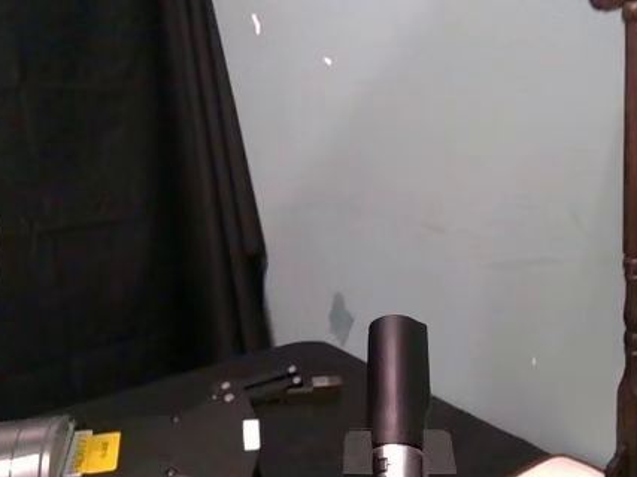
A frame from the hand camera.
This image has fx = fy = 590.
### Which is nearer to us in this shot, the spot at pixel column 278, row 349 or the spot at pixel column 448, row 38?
spot at pixel column 448, row 38

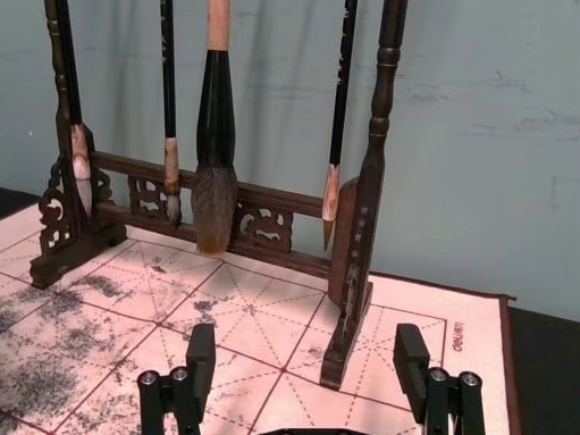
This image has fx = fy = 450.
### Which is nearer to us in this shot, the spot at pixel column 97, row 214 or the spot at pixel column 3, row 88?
spot at pixel column 97, row 214

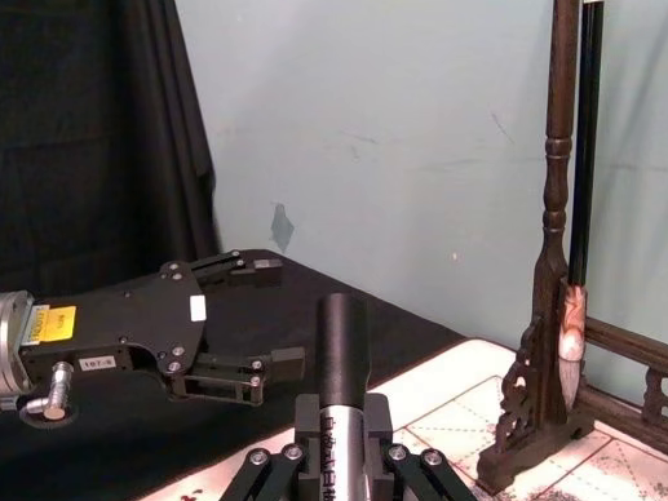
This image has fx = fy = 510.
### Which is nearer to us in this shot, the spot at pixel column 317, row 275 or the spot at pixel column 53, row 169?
spot at pixel column 317, row 275

